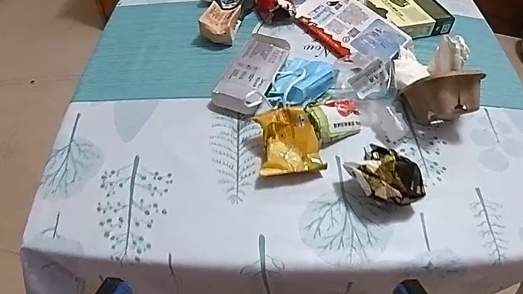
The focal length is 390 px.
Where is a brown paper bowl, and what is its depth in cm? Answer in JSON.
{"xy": [443, 89], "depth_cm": 40.5}
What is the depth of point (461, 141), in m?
0.450
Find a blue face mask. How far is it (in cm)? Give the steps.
Pixel: (302, 82)
Edge pixels: (272, 81), (335, 81)
Apparent size = 335 - 272 = 63 px
Physical size ≈ 8.0 cm
Distance = focal length × physical size / apparent size = 390 × 8.0 / 63 = 49.5 cm
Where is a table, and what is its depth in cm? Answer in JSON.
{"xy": [160, 231], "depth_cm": 38.0}
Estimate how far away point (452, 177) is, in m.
0.419
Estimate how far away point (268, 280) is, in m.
0.376
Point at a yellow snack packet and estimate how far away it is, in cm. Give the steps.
Pixel: (291, 145)
Edge pixels: (283, 106), (293, 175)
Apparent size = √((293 - 283)² + (175 - 106)²) = 70 px
Physical size ≈ 7.7 cm
Distance = focal length × physical size / apparent size = 390 × 7.7 / 70 = 42.9 cm
